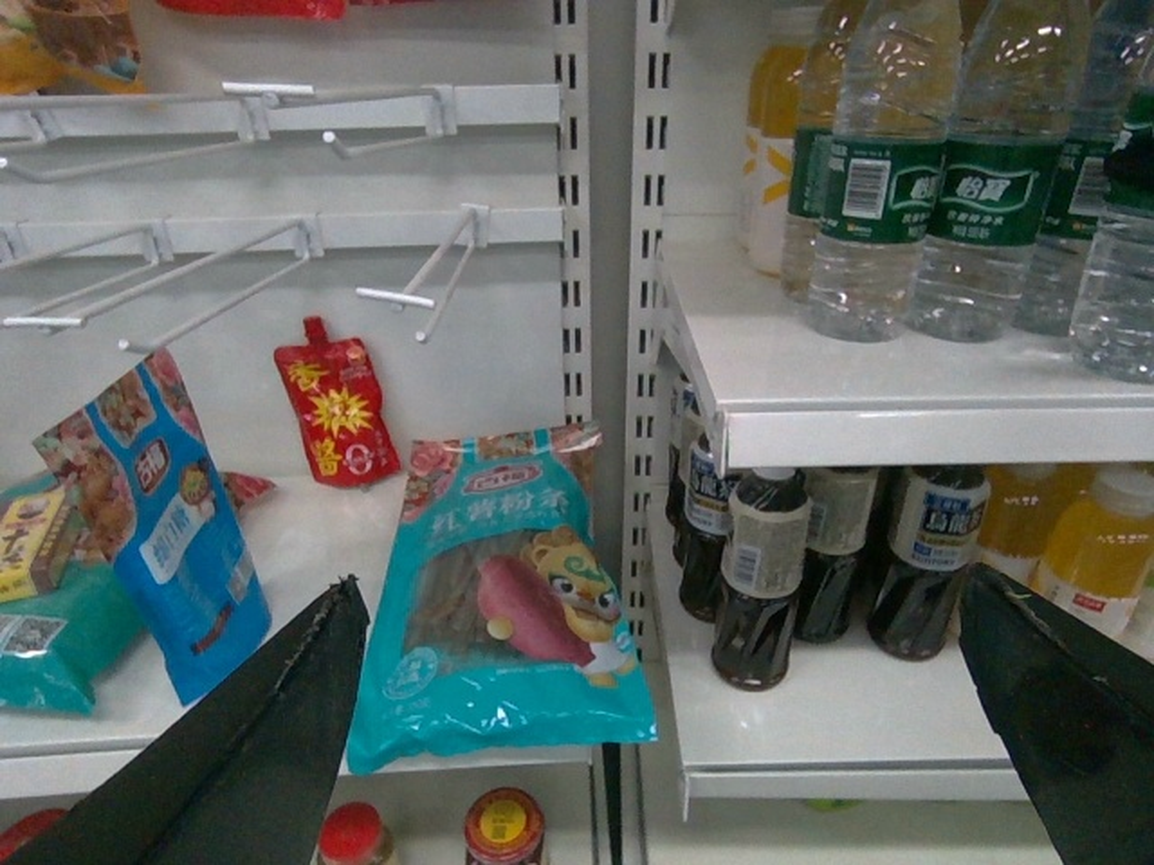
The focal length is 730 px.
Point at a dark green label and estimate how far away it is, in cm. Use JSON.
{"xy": [996, 184], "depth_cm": 40.2}
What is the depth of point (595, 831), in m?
0.767
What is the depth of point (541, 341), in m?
0.732
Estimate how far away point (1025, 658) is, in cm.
8.7
